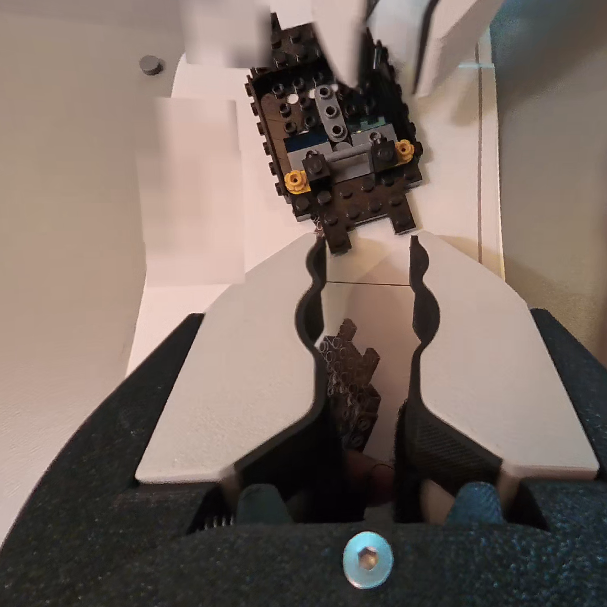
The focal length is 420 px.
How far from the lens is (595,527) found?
5.3cm

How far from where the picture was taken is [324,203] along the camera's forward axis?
0.151 meters

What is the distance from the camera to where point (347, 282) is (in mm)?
150

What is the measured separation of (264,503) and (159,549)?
0.045ft

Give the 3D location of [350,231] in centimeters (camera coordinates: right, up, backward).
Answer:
(2.0, 2.7, -15.4)

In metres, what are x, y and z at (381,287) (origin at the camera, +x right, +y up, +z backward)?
(0.030, 0.006, -0.148)

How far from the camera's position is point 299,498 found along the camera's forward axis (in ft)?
0.451

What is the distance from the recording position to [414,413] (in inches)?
2.88

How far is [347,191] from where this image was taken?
15.0cm

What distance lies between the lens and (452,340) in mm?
83

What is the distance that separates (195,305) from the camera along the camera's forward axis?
0.517 ft

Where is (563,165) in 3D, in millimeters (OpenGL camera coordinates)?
(104, 55, -148)

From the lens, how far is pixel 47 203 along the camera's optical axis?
6.87 inches
